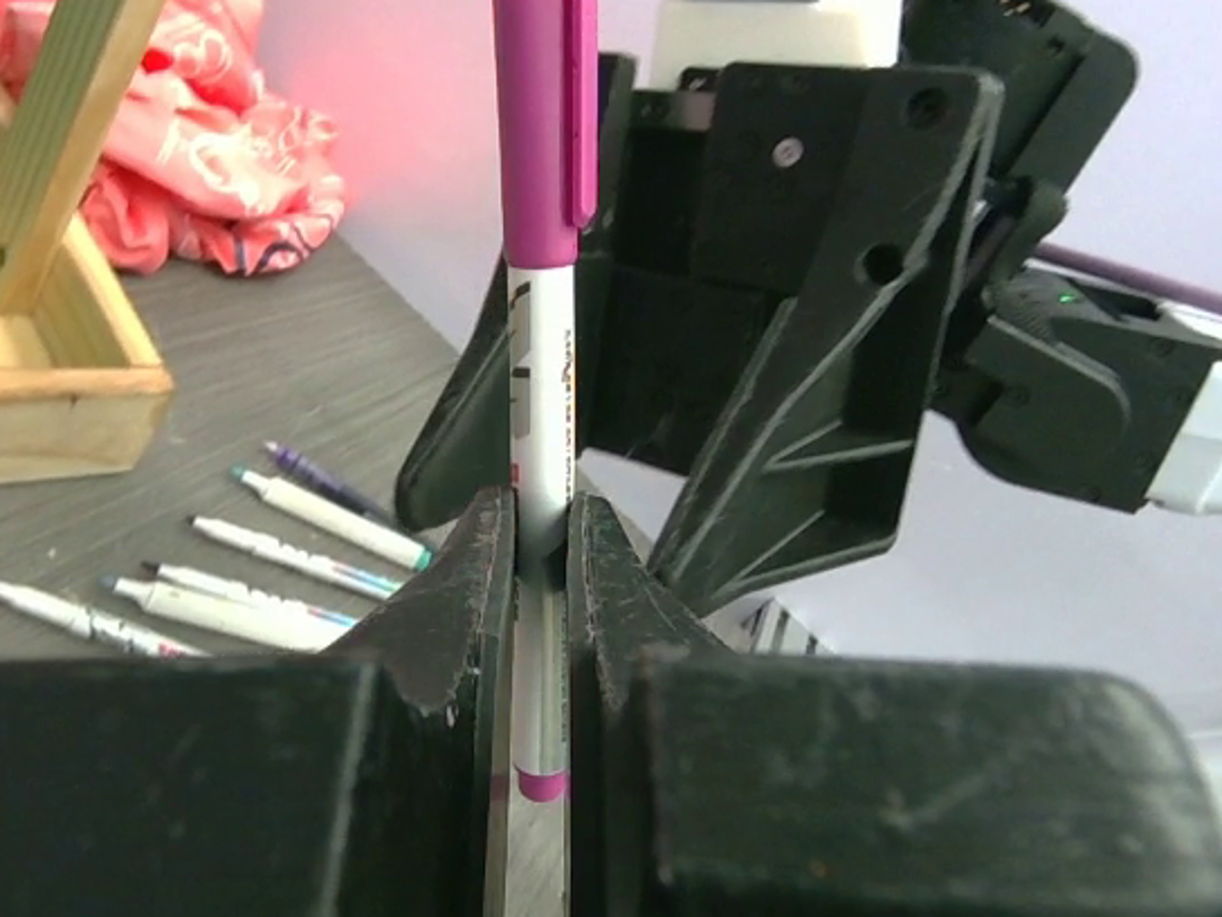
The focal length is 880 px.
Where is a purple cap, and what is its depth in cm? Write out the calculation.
Location: (549, 41)
Opposite edges: (499, 115), (596, 115)
Size in the image = 596 - 499 = 97 px
Actual size ≈ 1.3 cm
Depth = focal length × actual size / size in the image = 880 × 1.3 / 97 = 11.8 cm
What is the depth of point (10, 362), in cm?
39.1
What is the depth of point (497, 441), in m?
0.19
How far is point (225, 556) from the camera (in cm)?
39.7
